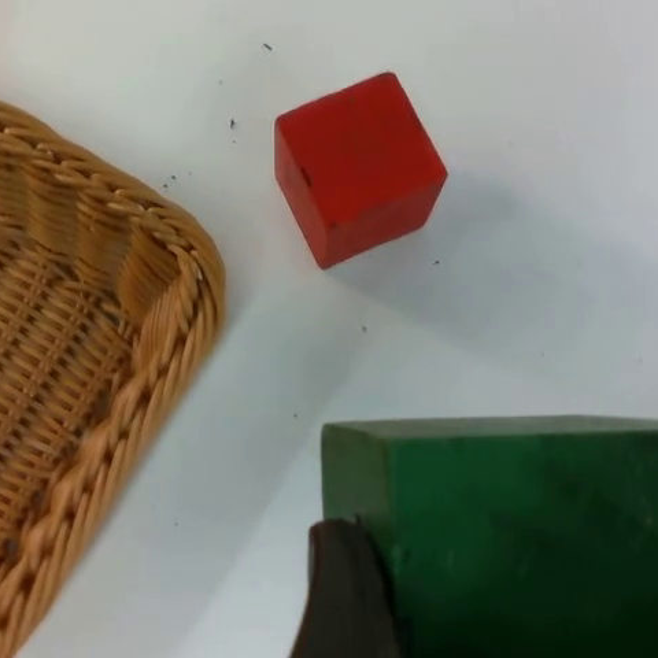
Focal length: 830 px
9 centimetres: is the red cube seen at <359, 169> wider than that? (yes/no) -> no
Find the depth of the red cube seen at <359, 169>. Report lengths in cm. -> roughly 30.7 centimetres
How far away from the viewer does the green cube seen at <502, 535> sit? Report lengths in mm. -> roughly 101 millimetres
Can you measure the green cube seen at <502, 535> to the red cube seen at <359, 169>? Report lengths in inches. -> roughly 8.9 inches
